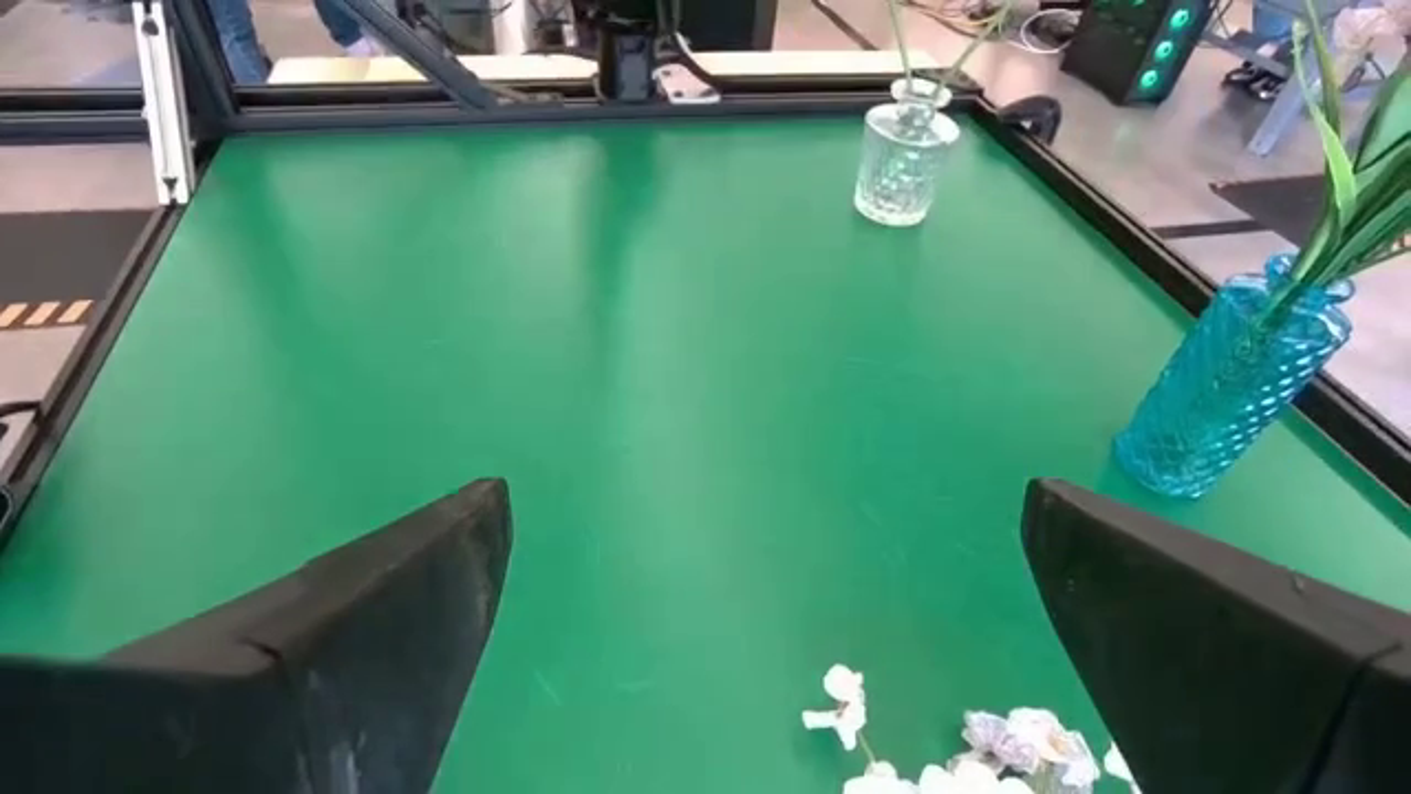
Query: i need the depth for the blue vase
Result: around 332 millimetres
Query: What size is the blue vase along its longest edge?
Result: around 130 millimetres
